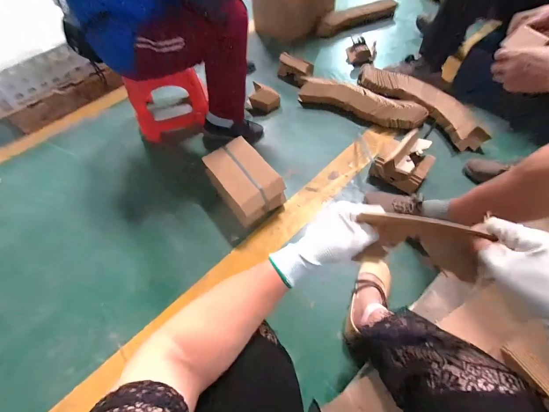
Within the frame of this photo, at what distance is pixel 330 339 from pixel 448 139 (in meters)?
0.90

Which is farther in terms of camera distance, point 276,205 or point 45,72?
point 45,72

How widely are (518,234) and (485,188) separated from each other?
367mm

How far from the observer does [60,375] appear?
687 millimetres

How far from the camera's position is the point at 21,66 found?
1053 millimetres

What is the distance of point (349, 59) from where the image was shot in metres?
1.40

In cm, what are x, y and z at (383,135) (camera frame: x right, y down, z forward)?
(44.6, -28.9, 106.2)

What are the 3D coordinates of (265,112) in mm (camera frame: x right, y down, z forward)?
(-39, -400, 1114)

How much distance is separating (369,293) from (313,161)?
1.922ft

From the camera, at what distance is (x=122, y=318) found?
0.77 meters

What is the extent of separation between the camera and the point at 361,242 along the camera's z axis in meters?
0.32

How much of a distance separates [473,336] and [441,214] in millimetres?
293

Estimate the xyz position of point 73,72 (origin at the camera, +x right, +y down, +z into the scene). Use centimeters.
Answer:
(-91.5, -60.7, 117.9)

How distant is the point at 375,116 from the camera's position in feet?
3.60

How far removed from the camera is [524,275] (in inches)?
10.27

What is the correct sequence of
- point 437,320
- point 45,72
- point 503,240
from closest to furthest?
point 503,240 → point 437,320 → point 45,72

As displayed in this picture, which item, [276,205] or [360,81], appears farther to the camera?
[360,81]

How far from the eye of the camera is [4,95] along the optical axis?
1052mm

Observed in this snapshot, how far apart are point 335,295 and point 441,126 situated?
81.1 cm

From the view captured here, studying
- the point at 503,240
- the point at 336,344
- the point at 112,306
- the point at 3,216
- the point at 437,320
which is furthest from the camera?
the point at 3,216

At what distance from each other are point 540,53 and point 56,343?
1.33 metres

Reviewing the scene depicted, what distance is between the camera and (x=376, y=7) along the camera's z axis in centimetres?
152.6

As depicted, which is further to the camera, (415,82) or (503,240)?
(415,82)
